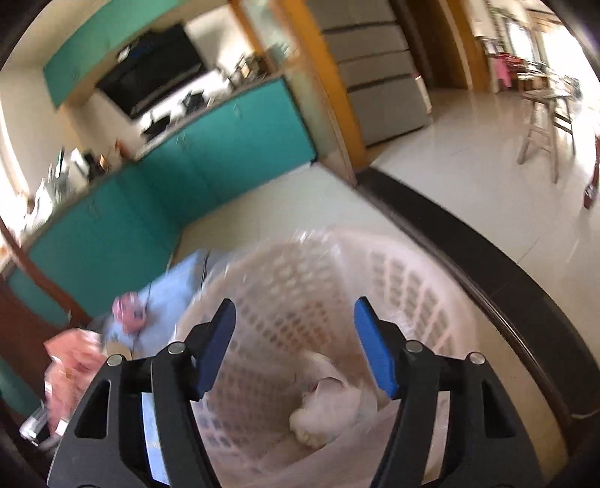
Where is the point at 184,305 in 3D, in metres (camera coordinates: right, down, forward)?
(-0.186, 0.102, 0.339)

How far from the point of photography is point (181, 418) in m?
0.042

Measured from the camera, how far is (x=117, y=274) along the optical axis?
0.898m

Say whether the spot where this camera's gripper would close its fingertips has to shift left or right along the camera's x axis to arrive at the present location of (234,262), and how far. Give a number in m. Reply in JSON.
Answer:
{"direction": "left", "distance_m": 0.078}

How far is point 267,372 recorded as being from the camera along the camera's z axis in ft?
0.963

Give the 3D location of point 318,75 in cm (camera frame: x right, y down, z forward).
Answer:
(10.4, -84.0, 92.5)

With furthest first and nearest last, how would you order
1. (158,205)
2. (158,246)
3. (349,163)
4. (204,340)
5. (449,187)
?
(158,205) > (158,246) > (349,163) > (449,187) > (204,340)

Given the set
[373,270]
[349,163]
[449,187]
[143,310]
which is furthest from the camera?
[349,163]

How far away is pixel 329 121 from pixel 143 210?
4.388 feet

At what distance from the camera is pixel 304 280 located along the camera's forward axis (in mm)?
303

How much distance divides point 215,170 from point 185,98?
0.726 meters

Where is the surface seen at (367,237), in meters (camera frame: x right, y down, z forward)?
(0.073, -0.006, 0.231)

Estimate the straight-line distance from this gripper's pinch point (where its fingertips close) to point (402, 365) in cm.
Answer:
7.3

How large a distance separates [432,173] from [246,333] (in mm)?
1315

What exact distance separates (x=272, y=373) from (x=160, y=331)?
0.198 metres

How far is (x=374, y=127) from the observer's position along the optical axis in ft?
5.190

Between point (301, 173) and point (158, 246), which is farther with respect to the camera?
point (301, 173)

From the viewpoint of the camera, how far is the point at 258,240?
4.195 feet

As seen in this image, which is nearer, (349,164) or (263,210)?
(349,164)

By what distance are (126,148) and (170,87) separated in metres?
0.759

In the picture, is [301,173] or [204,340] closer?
[204,340]

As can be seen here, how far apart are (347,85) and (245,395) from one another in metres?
1.802

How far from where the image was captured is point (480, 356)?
0.200ft

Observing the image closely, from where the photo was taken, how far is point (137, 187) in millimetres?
1347

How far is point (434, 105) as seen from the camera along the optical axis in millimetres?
2145

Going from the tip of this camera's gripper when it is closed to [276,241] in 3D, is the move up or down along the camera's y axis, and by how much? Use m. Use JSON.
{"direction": "up", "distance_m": 0.039}

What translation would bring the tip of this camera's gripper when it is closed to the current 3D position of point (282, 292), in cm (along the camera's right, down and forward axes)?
(-2.1, 2.9, 17.9)
